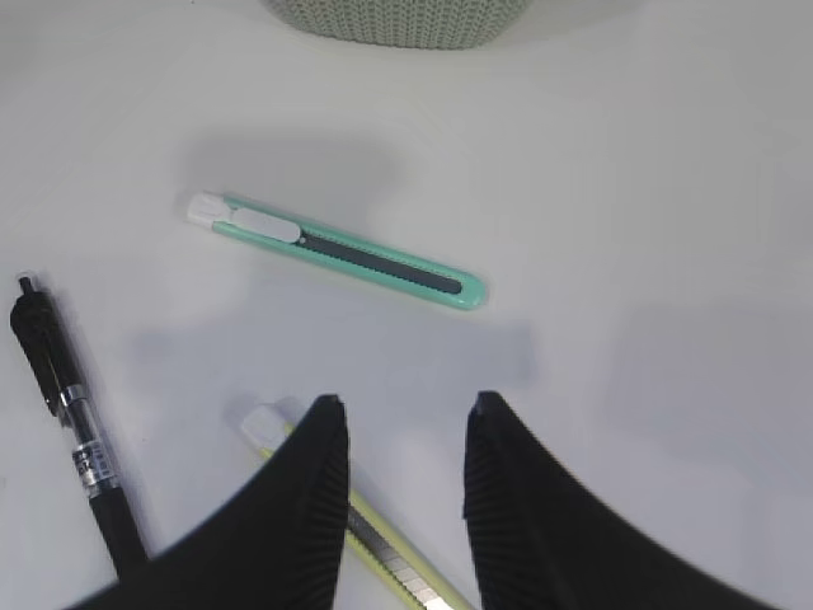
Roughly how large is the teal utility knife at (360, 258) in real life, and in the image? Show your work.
Real size ≈ 12.9 cm
Opposite edges: (189, 202), (484, 299)
Size in pixels = √((484 - 189)² + (299 - 202)²) = 311 px
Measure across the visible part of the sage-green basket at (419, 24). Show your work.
Real size ≈ 10.0 cm
Opposite edges: (291, 24), (508, 24)
Size in pixels = 508 - 291 = 217 px
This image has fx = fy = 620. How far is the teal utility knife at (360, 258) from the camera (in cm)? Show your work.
Distance from the camera = focal length · real size / size in pixels = 620 · 12.9 / 311 = 25.7 cm
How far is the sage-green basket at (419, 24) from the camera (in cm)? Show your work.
Distance from the camera = focal length · real size / size in pixels = 620 · 10.0 / 217 = 28.6 cm
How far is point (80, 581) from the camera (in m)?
0.231
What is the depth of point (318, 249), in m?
0.260
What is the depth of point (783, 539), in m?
0.239
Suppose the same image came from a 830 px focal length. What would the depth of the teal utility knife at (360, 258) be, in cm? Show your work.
Distance from the camera = focal length · real size / size in pixels = 830 · 12.9 / 311 = 34.4 cm
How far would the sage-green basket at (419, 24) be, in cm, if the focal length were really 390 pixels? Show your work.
Distance from the camera = focal length · real size / size in pixels = 390 · 10.0 / 217 = 18.0 cm
